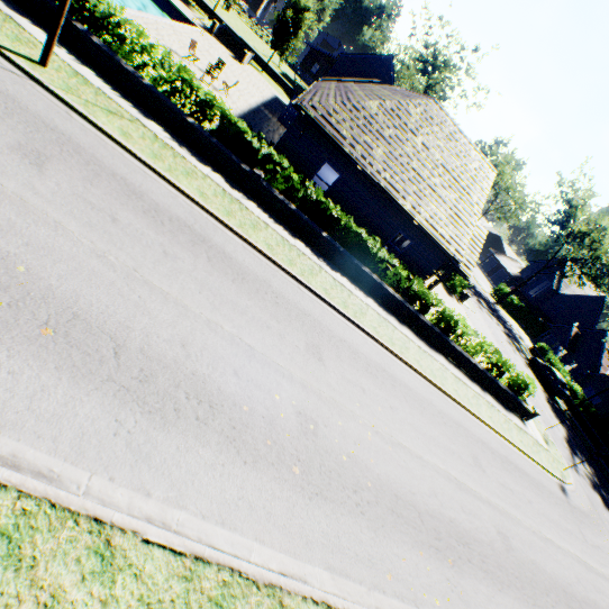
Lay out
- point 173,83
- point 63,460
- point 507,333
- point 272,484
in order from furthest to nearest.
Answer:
point 507,333, point 173,83, point 272,484, point 63,460

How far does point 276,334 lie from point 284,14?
3927 centimetres

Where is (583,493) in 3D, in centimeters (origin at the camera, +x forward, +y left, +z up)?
(1938, -1576, -1068)

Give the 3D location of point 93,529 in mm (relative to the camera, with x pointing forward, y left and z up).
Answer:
(4351, 2546, -2737)

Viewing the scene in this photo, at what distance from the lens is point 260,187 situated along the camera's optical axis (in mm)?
14474

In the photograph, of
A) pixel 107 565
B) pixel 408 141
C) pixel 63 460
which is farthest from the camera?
pixel 408 141

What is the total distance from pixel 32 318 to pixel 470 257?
19.4 meters

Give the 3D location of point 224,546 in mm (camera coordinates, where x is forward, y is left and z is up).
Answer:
(5299, 1193, -3631)

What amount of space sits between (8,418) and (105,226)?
4.70 m

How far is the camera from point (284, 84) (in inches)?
1618

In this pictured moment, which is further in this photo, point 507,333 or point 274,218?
point 507,333

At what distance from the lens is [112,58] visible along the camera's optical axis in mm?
12535

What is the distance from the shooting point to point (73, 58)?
1202 centimetres

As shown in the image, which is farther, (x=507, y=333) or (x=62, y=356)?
(x=507, y=333)

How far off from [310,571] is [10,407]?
5.17 meters

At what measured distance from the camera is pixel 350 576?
20.8 feet

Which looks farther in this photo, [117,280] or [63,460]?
[117,280]

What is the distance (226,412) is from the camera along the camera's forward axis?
6.92 metres

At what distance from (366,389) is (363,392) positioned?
1.00ft

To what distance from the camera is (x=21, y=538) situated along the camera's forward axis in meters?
3.91

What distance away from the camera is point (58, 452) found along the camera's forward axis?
187 inches

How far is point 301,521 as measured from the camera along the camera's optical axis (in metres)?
6.43

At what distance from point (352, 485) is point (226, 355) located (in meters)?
4.04
